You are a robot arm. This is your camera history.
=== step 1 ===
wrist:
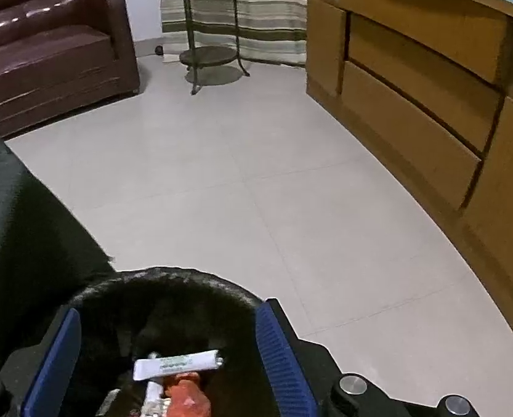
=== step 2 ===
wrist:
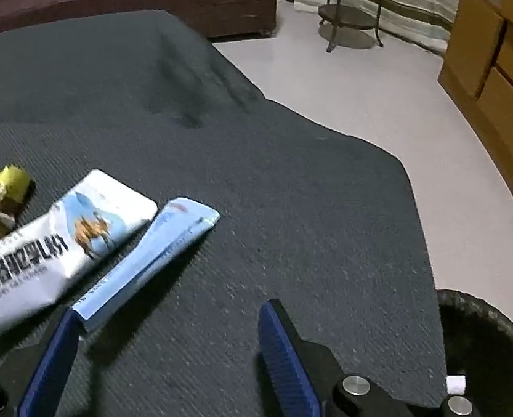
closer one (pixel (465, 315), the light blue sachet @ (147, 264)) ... The light blue sachet @ (147, 264).
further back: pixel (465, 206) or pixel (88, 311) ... Pixel (465, 206).
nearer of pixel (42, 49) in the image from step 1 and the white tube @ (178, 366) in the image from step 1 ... The white tube @ (178, 366) in the image from step 1.
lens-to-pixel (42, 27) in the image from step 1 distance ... 155 centimeters.
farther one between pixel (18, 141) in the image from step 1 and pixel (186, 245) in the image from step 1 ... Pixel (18, 141) in the image from step 1.
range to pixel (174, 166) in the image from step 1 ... 127 centimeters.
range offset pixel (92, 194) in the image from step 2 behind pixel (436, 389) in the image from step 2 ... 4 centimeters.
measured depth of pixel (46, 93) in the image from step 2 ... 28 centimeters.
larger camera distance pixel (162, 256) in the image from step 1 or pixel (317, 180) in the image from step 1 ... Pixel (317, 180) in the image from step 1.
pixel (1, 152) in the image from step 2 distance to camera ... 20 centimeters.
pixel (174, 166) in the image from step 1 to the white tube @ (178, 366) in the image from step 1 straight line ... 101 centimeters.
